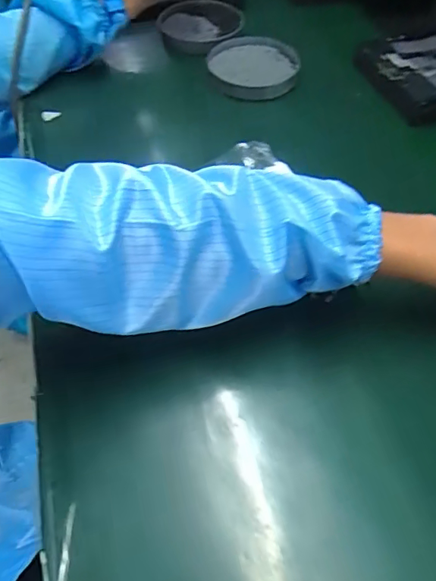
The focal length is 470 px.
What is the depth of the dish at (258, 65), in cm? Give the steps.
Endpoints: (206, 66), (300, 66)
True size: about 12.4 cm
Size in the image = 300 - 206 = 94 px
Depth = focal length * true size / size in the image = 470 * 12.4 / 94 = 62.0 cm
